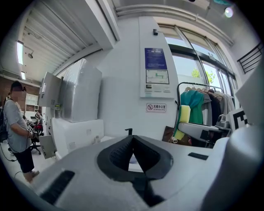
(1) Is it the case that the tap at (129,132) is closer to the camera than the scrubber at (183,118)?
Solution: No
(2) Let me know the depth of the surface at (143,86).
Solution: 29.6 inches
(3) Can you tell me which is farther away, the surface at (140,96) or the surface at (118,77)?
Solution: The surface at (118,77)
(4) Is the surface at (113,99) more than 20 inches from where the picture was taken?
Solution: Yes
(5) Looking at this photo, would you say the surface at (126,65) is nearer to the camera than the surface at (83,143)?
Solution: No
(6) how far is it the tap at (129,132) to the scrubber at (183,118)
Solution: 23.6 inches
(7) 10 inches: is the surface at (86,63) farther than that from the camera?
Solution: Yes
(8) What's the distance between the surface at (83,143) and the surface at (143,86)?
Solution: 35.2 inches
